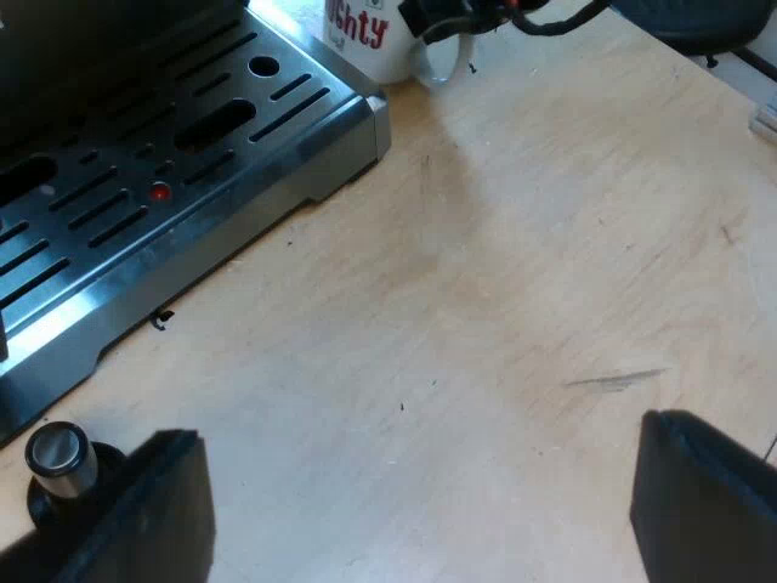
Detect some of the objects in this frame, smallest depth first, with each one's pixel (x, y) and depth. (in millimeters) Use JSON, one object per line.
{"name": "black metal coffee tamper", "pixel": [67, 468], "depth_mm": 303}
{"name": "black espresso machine", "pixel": [145, 145], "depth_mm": 412}
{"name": "white mug", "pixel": [373, 35], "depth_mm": 513}

